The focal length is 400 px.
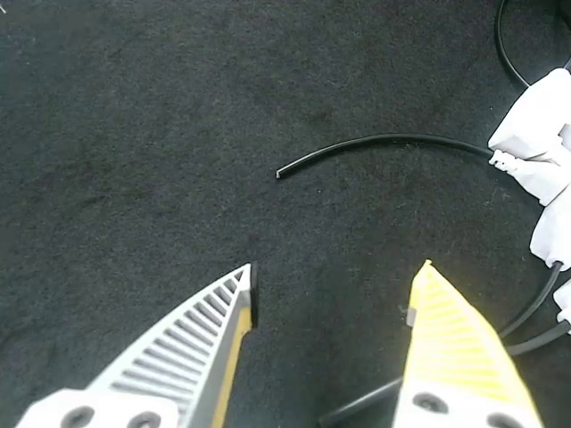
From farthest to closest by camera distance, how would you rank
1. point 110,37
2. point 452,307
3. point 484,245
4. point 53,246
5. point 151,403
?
point 110,37 > point 484,245 > point 53,246 > point 452,307 > point 151,403

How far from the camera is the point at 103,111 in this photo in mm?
221

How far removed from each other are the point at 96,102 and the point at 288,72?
0.111 m

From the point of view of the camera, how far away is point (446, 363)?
0.285 ft

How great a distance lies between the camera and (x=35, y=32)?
240 millimetres

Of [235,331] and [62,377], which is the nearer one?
[235,331]

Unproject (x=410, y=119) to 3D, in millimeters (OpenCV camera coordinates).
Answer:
(80, -53, 243)

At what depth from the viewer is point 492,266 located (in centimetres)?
20.7

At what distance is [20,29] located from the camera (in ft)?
0.786

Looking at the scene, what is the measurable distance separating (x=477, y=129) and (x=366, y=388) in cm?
16.5

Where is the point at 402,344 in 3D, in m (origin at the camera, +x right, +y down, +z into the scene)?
(0.058, 0.062, 0.185)

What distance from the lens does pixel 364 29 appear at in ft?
0.893

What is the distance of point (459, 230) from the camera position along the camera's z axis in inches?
8.41

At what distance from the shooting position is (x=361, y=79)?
9.94 inches

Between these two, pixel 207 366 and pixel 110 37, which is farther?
pixel 110 37

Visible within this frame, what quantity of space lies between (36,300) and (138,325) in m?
0.045

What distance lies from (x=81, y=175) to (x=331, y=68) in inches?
6.21

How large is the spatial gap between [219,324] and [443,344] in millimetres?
54

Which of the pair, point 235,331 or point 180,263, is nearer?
point 235,331

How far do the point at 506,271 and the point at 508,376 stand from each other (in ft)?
0.476

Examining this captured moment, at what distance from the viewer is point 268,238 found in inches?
7.89

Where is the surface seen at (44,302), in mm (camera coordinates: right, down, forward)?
(-100, 40, 176)

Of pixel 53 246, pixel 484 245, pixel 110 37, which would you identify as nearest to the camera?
pixel 53 246
